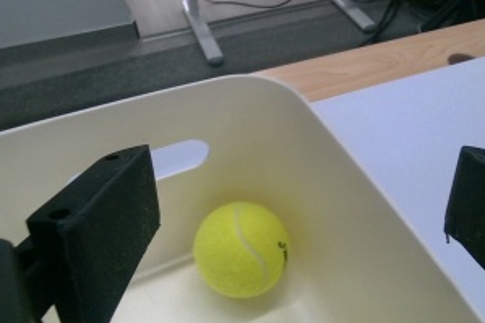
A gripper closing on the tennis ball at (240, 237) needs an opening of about 0.062 m.
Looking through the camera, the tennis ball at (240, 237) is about 0.225 m away.
